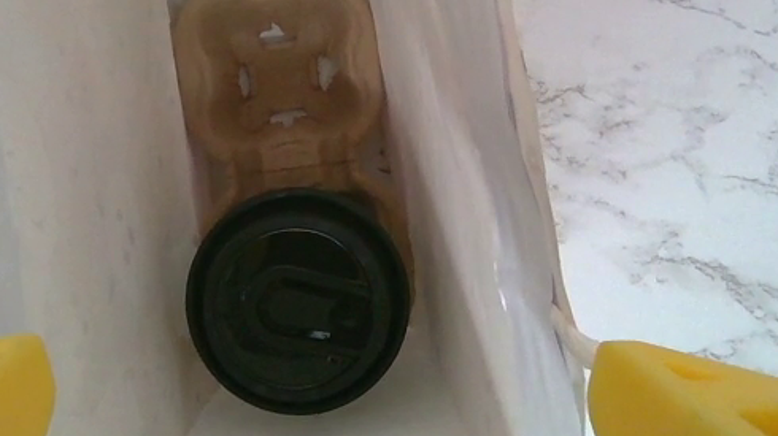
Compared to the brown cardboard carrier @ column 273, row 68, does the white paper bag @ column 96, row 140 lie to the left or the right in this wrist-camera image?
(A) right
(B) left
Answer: B
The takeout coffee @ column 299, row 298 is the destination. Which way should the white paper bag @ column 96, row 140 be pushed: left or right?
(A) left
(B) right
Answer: B
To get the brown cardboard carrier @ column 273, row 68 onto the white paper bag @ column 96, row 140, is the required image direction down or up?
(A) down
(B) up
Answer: A
